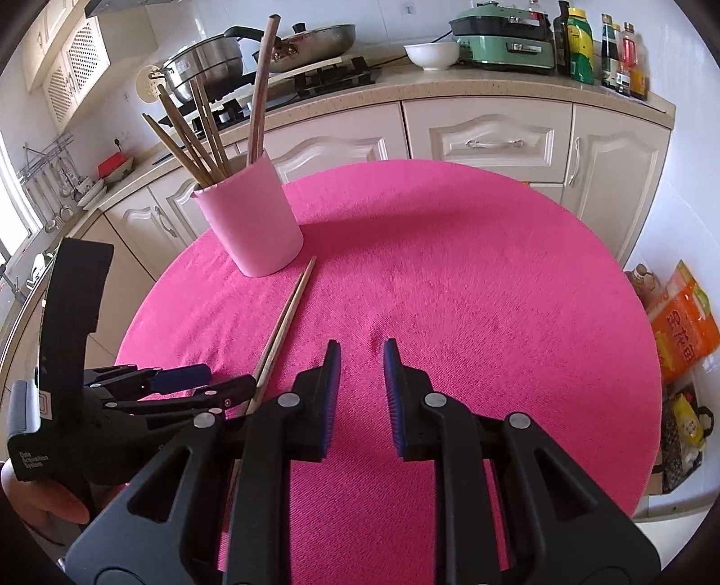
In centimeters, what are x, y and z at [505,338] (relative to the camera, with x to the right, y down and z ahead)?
(10.0, 4.3, 17.2)

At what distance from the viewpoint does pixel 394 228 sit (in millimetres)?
278

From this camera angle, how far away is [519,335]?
170 millimetres

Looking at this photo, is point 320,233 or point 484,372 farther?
point 320,233

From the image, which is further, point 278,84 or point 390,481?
point 278,84

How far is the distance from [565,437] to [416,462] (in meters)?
0.095

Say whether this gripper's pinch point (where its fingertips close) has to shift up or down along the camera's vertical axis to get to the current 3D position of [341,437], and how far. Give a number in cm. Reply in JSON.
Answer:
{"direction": "down", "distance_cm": 6.4}

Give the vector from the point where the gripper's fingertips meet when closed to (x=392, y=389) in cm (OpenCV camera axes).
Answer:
(0.9, 0.2, -4.0)

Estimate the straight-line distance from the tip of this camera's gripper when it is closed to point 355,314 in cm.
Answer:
8.8

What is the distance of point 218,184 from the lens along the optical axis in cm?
19.7

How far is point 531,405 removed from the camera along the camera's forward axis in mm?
136

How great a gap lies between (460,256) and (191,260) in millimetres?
343

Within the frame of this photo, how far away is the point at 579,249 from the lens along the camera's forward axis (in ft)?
0.666

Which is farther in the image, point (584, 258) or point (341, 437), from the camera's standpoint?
point (584, 258)

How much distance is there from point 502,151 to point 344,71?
1.617 feet

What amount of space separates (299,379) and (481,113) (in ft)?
1.979

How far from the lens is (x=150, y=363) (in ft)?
0.739

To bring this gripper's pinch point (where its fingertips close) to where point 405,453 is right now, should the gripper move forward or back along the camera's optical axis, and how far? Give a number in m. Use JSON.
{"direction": "back", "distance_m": 0.063}

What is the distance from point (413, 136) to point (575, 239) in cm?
43.5

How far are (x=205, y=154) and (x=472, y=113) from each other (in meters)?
0.511

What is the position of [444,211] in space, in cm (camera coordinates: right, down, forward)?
(8.8, -7.0, 28.0)

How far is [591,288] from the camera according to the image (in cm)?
17.4

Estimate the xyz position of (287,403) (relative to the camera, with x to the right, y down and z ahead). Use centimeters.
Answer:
(-2.3, 3.9, 7.7)

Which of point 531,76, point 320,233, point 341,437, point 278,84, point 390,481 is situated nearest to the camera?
point 390,481

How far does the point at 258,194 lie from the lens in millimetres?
224

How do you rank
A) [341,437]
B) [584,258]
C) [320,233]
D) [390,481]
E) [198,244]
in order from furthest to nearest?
[198,244]
[320,233]
[584,258]
[341,437]
[390,481]

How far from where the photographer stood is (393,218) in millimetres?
289
